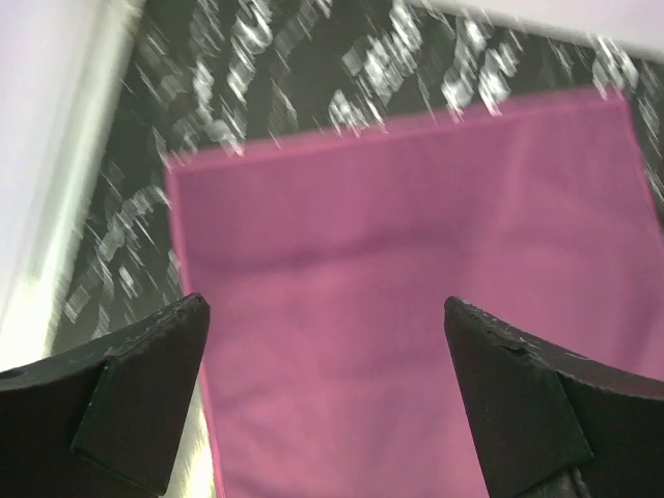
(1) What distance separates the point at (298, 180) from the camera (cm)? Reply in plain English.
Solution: From the lens, the point at (298, 180) is about 39cm away.
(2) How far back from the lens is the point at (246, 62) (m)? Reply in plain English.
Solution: The estimated depth of the point at (246, 62) from the camera is 0.40m.
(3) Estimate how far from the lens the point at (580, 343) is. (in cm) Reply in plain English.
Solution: From where the picture was taken, the point at (580, 343) is about 40cm away.
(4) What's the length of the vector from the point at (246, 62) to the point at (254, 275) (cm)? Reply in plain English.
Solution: The straight-line distance between the point at (246, 62) and the point at (254, 275) is 21cm.
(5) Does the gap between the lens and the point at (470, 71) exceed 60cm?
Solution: No
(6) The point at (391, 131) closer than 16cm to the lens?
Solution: No
